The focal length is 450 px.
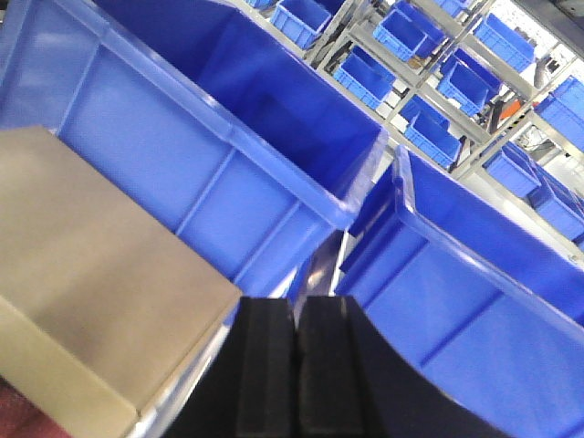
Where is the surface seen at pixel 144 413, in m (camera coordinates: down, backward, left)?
(0.120, -0.260, 0.084)

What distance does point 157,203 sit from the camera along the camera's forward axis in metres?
0.402

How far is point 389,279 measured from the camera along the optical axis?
1.679ft

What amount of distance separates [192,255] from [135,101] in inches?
5.39

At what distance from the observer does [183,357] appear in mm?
298

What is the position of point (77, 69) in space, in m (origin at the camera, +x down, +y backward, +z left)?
(-0.112, -0.378, 0.178)

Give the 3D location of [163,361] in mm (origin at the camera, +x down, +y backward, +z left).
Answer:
(99, -286, 80)

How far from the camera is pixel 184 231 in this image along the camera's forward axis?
1.322ft

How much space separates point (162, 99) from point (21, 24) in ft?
0.427

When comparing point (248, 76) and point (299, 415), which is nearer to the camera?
point (299, 415)

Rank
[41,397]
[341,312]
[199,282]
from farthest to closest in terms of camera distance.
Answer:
[199,282] > [41,397] > [341,312]

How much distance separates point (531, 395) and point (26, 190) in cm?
55.2

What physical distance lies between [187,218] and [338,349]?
12.58 inches

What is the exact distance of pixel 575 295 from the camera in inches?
29.26

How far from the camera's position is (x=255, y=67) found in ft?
2.483

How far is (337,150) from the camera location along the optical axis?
0.763 meters

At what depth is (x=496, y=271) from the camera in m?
0.472

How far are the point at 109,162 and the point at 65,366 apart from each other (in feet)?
0.641

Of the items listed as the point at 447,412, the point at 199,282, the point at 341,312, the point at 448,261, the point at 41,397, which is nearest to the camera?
the point at 447,412

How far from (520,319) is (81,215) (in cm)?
44.7

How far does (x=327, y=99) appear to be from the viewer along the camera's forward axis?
2.444 ft

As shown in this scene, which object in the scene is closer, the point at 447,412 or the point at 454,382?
the point at 447,412

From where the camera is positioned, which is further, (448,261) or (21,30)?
(448,261)
